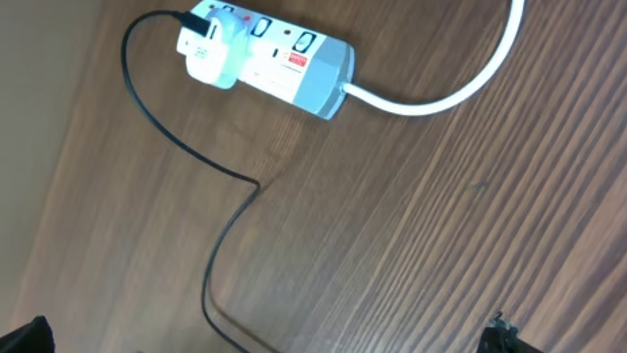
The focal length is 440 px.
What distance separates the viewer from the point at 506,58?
327 mm

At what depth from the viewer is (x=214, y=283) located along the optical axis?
0.448 meters

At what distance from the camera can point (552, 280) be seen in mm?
301

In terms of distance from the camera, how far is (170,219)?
489 millimetres

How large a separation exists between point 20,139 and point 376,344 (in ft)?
1.801

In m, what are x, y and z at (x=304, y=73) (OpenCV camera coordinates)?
(-0.009, -0.089, 0.382)

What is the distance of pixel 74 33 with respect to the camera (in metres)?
0.586

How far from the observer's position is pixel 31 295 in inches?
25.25

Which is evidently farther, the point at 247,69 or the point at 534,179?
the point at 247,69

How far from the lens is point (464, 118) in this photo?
13.31 inches

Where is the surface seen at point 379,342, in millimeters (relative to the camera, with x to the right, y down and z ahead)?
(51, 133, 354)

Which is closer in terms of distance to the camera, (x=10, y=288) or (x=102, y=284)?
(x=102, y=284)

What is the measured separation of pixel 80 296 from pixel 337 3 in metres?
0.500

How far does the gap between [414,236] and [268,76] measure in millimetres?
189

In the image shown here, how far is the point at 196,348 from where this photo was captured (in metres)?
0.453

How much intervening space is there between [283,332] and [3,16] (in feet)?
1.661

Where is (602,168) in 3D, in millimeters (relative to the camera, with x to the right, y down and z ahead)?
(179, -5, 294)

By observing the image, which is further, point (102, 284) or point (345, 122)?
point (102, 284)

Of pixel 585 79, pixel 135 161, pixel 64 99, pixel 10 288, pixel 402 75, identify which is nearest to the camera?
pixel 585 79

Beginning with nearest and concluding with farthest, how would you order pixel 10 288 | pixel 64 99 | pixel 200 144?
pixel 200 144 → pixel 64 99 → pixel 10 288

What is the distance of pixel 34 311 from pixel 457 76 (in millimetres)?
678

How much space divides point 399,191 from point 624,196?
14.0 centimetres

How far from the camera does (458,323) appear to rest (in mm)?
327
